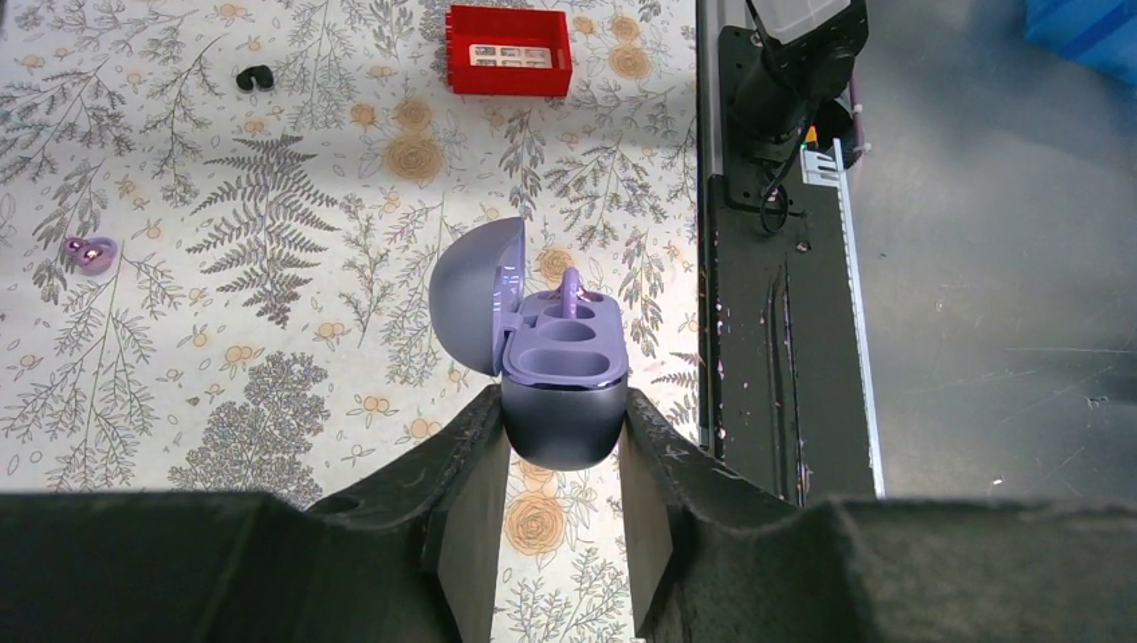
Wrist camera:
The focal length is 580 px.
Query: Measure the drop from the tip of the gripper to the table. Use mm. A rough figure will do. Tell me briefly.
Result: I'd estimate 251 mm.
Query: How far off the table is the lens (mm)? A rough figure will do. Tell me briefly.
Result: It's 396 mm up.
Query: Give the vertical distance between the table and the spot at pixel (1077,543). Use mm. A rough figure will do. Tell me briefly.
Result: It's 365 mm up.
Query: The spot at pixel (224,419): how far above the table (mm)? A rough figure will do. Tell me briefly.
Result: Its height is 0 mm.
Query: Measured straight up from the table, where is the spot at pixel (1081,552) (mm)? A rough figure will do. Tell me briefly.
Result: It's 365 mm up.
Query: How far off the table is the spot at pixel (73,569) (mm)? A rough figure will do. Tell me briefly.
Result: It's 357 mm up.
